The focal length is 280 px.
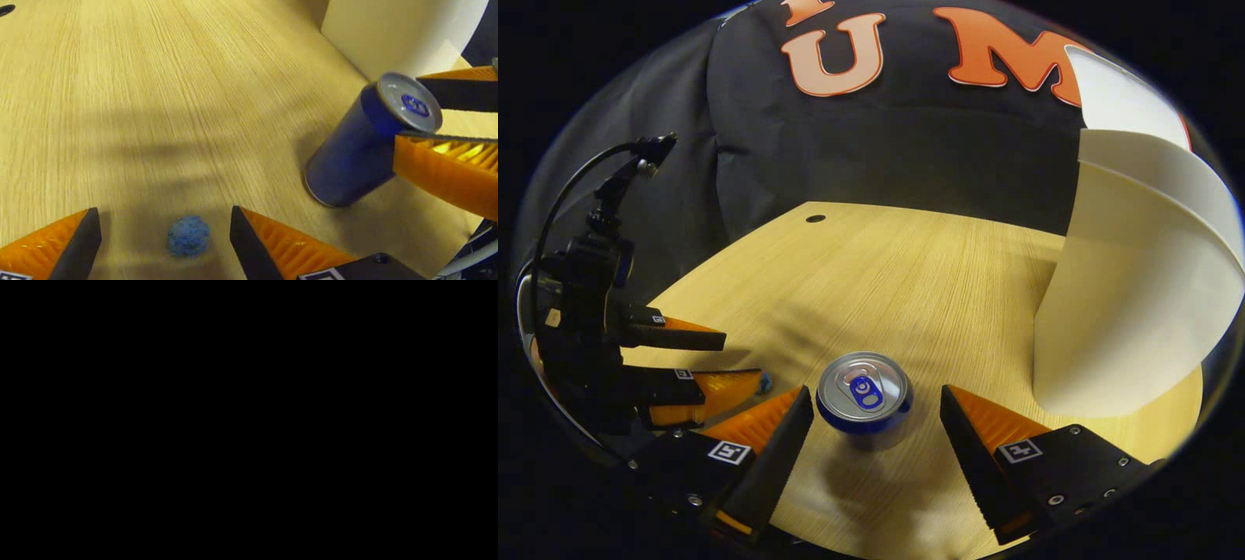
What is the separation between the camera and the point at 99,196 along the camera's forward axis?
0.166 meters

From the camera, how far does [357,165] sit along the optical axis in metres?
0.167

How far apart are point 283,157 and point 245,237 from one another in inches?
4.26

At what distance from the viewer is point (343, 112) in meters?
0.277

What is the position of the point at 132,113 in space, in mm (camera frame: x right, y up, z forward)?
(-98, 25, 214)

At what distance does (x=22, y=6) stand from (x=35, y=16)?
2.78 inches

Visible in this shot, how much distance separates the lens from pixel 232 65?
280 millimetres

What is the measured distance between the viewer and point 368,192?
18.6 cm

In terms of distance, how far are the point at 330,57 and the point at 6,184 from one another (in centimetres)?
38.8

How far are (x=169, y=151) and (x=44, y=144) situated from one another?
0.343 ft

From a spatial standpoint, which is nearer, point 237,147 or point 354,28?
point 237,147

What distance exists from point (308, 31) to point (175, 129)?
272mm

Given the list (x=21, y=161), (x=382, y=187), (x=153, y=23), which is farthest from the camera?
(x=153, y=23)

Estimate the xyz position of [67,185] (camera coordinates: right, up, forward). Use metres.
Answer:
(-0.127, -0.043, 0.162)

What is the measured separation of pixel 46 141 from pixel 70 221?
0.349 feet

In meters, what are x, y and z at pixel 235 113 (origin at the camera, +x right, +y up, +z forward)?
(-0.012, 0.027, 0.242)

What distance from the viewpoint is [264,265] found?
102 mm

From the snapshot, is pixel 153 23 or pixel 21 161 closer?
pixel 21 161

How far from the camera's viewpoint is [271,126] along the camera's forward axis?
0.242 meters

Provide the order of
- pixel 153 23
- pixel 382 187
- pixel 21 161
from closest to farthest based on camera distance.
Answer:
pixel 21 161, pixel 382 187, pixel 153 23

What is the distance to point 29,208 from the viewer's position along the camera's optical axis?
0.142m

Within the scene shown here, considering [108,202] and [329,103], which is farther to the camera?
[329,103]

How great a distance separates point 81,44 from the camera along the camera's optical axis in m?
0.250
